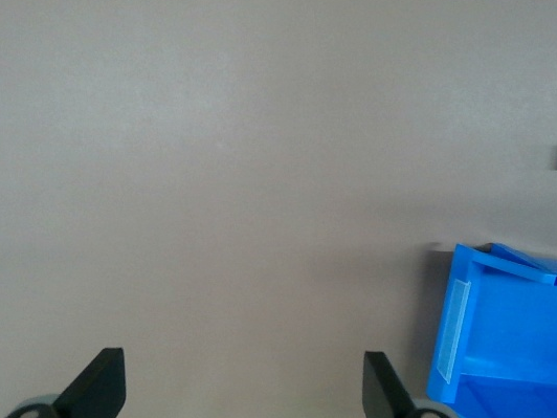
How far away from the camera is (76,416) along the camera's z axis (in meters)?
0.113

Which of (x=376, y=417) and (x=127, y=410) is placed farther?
(x=127, y=410)

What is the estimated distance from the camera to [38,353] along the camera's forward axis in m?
0.669

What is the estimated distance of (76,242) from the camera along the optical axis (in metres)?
0.636

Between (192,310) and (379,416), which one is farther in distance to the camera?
(192,310)

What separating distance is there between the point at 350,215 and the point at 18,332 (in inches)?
23.03

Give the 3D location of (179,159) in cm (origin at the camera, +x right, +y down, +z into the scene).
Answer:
(-14.9, -7.4, 61.1)

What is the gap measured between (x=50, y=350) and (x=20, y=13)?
530mm

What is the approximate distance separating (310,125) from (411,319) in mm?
340

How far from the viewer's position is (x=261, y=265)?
63.3cm

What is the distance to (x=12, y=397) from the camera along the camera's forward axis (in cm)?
68.4

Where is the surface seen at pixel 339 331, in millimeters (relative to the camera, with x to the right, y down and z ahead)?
(98, 196, 645)

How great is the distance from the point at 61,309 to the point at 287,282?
0.378 m

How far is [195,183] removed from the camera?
61.6 centimetres

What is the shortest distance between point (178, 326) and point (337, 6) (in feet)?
1.765

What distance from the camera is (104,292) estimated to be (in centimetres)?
64.8

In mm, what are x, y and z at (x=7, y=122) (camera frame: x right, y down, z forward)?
(-412, -132, 609)

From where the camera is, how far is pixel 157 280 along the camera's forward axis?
0.642 meters

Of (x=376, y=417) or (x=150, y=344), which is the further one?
(x=150, y=344)

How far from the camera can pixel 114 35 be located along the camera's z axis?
58.6 centimetres

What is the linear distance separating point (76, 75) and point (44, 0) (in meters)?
0.111
